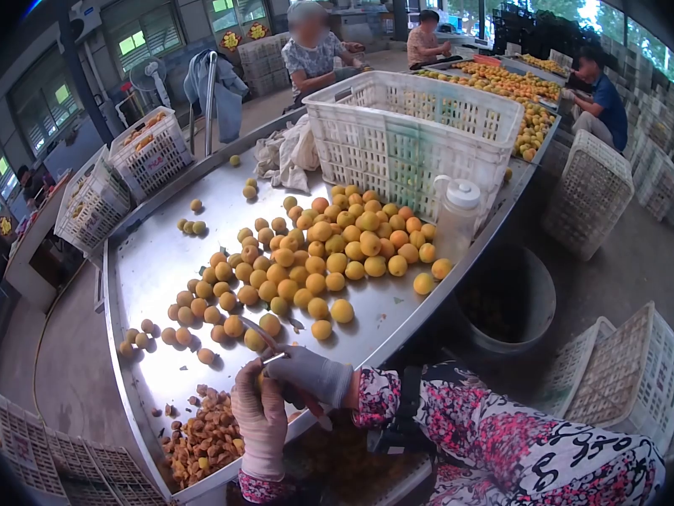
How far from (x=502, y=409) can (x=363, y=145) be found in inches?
23.59

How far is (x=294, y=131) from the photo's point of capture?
31.77 inches

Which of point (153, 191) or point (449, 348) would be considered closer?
point (449, 348)

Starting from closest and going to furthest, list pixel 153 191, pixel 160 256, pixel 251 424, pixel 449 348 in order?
1. pixel 251 424
2. pixel 449 348
3. pixel 160 256
4. pixel 153 191

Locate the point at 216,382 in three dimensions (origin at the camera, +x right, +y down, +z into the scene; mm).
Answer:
(-254, 269, 448)

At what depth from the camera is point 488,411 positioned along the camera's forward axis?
22.2 cm

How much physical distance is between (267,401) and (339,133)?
0.595 meters

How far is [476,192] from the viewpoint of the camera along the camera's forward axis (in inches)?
16.31

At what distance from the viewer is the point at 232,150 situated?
0.950 metres

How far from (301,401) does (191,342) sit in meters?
0.355

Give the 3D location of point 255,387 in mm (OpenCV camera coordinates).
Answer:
(-102, 165, 277)

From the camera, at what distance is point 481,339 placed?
452mm

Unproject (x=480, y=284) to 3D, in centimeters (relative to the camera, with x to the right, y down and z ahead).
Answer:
(43.9, 9.5, 70.0)

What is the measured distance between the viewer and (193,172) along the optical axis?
36.46 inches

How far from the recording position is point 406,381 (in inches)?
11.13

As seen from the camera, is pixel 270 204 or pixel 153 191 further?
pixel 153 191

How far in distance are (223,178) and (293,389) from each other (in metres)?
0.851

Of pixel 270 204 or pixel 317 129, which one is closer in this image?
pixel 317 129

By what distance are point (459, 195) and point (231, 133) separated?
3.324 feet

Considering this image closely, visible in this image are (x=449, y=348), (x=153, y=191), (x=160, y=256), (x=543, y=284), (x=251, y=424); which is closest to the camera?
(x=251, y=424)

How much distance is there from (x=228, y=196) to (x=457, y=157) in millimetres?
727

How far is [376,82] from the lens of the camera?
2.360 ft

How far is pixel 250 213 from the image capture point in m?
0.753
